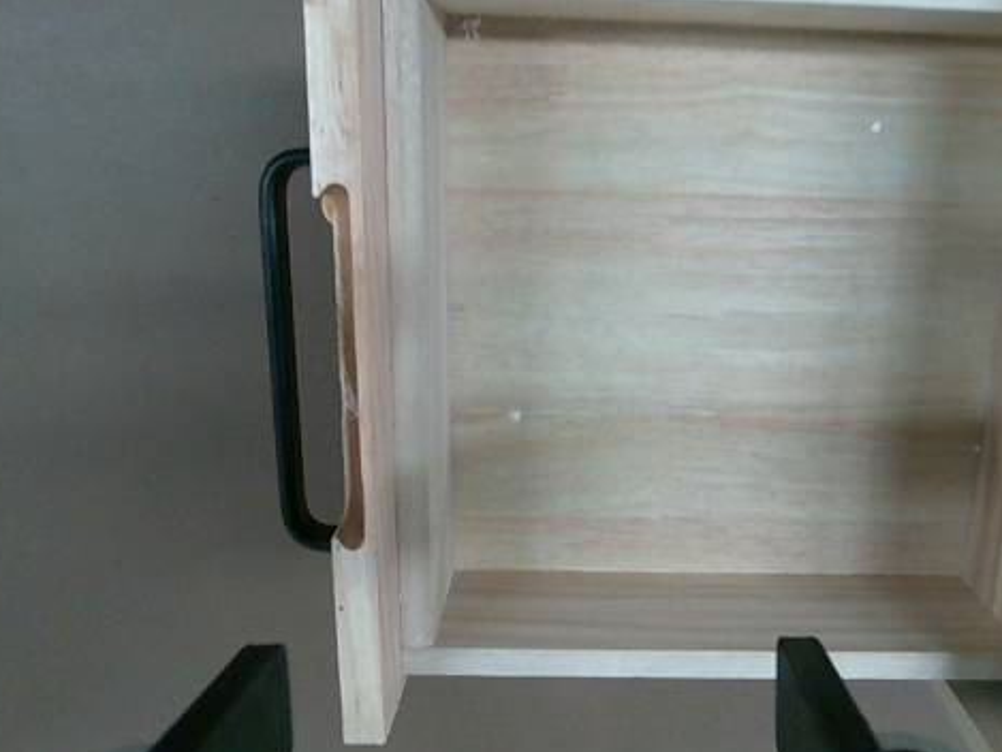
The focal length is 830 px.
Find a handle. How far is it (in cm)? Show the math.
Location: (310, 530)
Opposite edges: (281, 155), (308, 545)
Size in pixels = √((308 − 281)² + (545 − 155)²) = 391 px
Real size ≈ 16.0 cm
Distance from the camera = focal length × real size ÷ size in pixels = 830 × 16.0 ÷ 391 = 34.0 cm
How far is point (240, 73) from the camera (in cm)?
55.8
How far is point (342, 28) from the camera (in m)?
0.26
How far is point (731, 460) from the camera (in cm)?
40.6
